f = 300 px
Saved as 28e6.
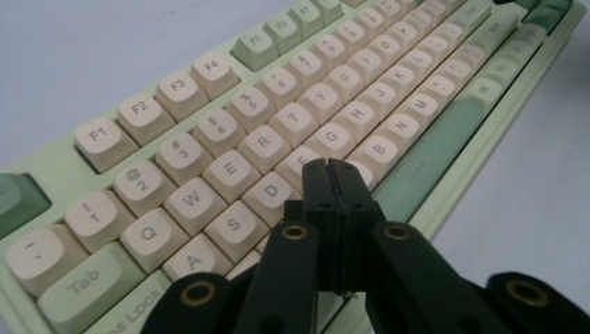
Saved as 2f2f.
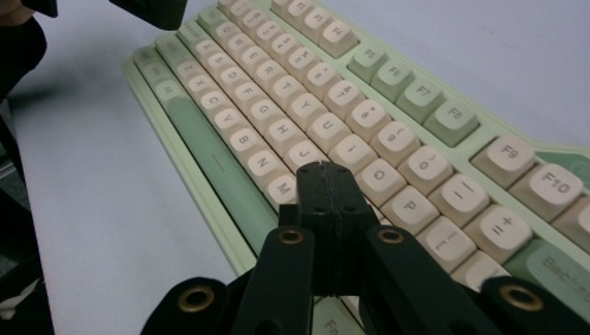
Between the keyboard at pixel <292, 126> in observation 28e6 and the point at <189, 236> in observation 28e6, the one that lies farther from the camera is the keyboard at pixel <292, 126> in observation 28e6.
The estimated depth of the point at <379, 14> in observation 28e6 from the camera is 18 cm.
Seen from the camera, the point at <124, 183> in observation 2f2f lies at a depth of 20 cm.
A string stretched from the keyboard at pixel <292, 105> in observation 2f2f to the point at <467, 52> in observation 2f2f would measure 13 cm.
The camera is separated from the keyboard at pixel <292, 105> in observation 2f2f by 17 cm.
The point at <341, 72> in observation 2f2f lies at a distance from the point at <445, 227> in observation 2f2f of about 10 cm.
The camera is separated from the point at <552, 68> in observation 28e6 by 21 cm.
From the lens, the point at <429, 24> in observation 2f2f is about 23 cm away.
